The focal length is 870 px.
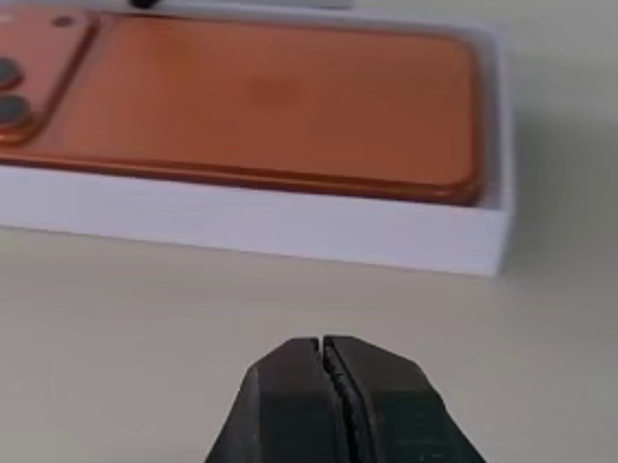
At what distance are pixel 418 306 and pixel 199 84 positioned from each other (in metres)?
0.09

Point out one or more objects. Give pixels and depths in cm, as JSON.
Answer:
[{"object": "phone", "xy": [243, 99], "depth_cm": 23.8}]

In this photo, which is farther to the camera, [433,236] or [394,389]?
[433,236]

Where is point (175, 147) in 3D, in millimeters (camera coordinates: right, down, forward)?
(-34, -21, 222)

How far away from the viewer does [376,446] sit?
7.0cm

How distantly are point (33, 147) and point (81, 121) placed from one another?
1.5 cm

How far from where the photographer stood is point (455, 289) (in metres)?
0.22

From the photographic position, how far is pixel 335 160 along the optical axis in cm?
22.1

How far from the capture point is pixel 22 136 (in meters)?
0.22

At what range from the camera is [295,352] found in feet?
0.29

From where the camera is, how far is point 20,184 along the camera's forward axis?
0.22 m

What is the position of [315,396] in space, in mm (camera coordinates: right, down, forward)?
(1, 15, 77)

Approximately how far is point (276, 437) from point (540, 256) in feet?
0.55

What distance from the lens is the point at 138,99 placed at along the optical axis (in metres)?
0.24

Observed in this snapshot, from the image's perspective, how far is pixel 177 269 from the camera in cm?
21.6

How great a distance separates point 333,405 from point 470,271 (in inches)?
5.80
